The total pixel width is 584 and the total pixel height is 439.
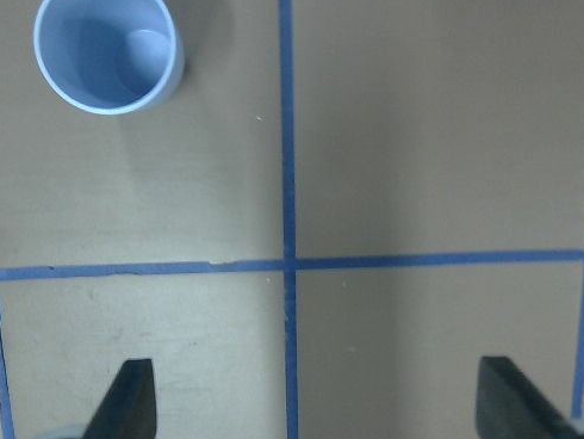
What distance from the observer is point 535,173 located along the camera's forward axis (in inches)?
17.30

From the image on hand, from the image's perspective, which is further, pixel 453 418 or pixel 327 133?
pixel 453 418

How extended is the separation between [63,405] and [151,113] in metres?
0.245

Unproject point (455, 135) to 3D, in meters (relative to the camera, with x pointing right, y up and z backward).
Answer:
(0.125, 0.064, -0.432)

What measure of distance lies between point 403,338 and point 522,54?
236 millimetres

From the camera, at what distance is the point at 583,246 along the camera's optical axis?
1.465 ft

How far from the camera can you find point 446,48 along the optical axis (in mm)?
423

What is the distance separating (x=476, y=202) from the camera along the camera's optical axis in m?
0.439

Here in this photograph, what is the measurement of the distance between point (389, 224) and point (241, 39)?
17.9cm

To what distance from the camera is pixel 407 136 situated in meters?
0.429

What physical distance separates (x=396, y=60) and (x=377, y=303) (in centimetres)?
18.7

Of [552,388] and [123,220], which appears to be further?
[552,388]

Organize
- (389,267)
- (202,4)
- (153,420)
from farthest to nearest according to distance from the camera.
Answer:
(389,267) → (202,4) → (153,420)

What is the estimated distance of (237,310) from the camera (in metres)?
0.436

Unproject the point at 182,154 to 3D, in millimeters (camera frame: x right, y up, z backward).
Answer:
(-83, 50, -421)

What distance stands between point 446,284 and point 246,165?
18.4 centimetres

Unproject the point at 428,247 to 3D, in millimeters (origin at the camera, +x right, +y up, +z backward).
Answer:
(107, -22, -439)

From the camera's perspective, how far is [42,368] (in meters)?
0.434

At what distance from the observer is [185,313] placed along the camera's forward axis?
0.435 metres

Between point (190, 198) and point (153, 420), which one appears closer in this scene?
point (153, 420)

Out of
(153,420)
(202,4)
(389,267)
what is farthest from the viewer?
(389,267)

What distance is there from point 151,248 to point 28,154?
11.7 centimetres

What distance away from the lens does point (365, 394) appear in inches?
17.65
